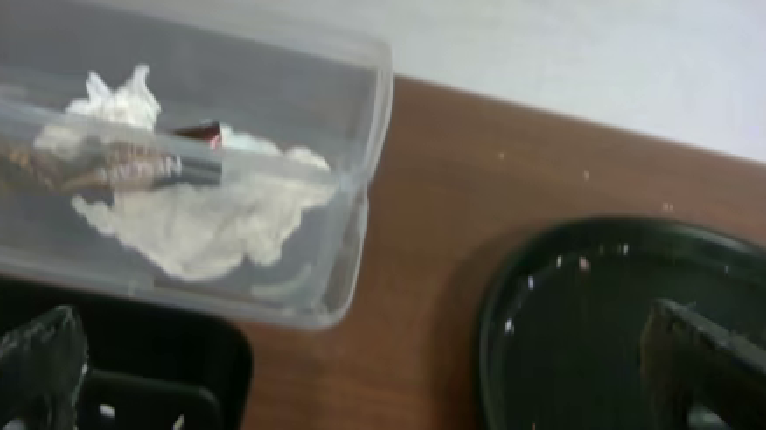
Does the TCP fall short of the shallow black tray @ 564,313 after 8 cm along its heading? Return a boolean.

True

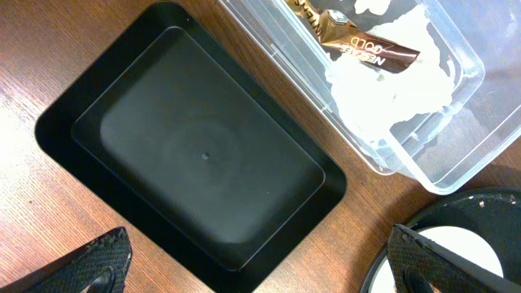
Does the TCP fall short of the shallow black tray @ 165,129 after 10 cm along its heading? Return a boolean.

True

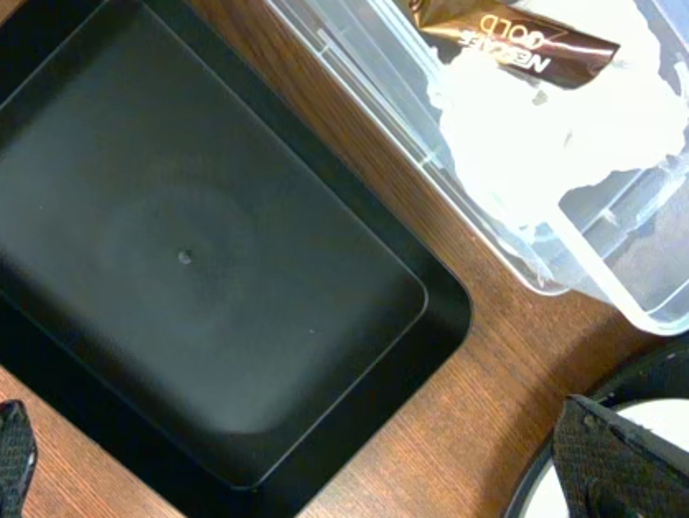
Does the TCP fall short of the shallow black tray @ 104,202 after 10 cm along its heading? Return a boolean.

True

